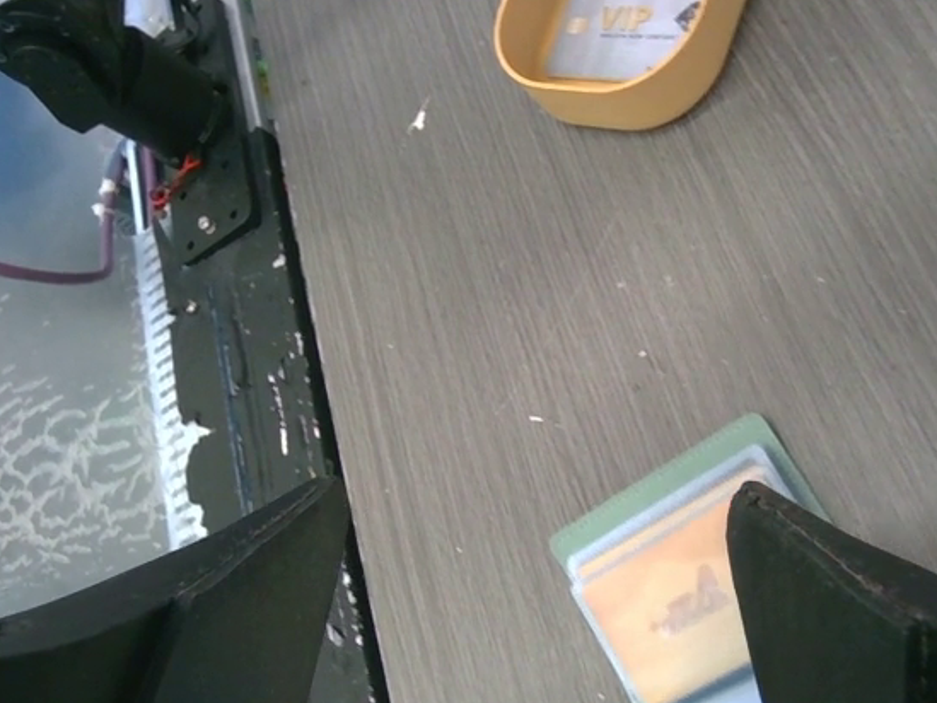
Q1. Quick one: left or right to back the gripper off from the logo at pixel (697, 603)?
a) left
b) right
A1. a

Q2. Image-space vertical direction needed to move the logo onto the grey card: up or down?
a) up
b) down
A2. a

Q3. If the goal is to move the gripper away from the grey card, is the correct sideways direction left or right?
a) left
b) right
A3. a

